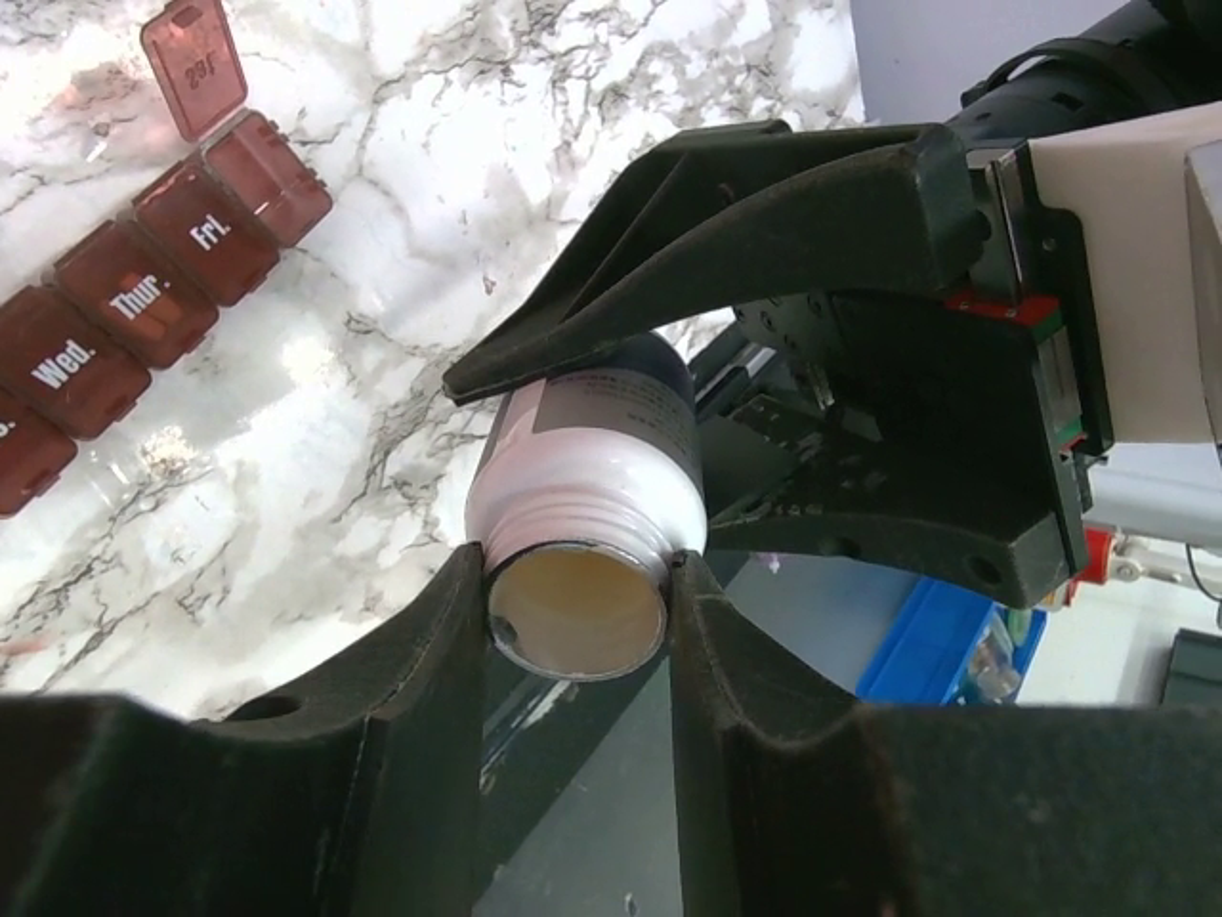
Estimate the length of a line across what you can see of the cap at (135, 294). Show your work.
True size ≈ 2.7 cm
Endpoints: (105, 328), (167, 260)
Size in pixels = √((167 - 105)² + (328 - 260)²) = 92 px
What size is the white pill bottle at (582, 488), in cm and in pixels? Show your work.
True size ≈ 6.3 cm
Endpoints: (570, 373), (602, 677)
Size in pixels = √((602 - 570)² + (677 - 373)²) = 306 px
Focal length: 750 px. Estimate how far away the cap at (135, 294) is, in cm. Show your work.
Distance = focal length × true size / size in pixels = 750 × 2.7 / 92 = 22.0 cm
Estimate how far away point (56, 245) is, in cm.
22.3
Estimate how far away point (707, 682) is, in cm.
8.2
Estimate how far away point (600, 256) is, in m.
0.183
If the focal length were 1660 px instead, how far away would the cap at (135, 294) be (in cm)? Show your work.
Distance = focal length × true size / size in pixels = 1660 × 2.7 / 92 = 48.7 cm
